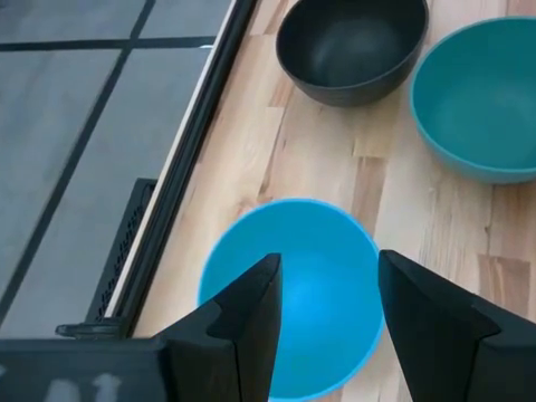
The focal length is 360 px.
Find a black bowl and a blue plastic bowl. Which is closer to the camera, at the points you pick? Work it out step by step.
Black bowl: at (350, 40), depth ≈ 41.1 cm
Blue plastic bowl: at (305, 229), depth ≈ 31.8 cm
Depths: 31.8 < 41.1
Closer: blue plastic bowl
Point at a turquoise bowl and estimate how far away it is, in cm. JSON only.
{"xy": [518, 93], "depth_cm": 34.1}
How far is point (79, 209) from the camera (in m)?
1.658
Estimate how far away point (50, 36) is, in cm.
233.0
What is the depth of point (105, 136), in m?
1.797
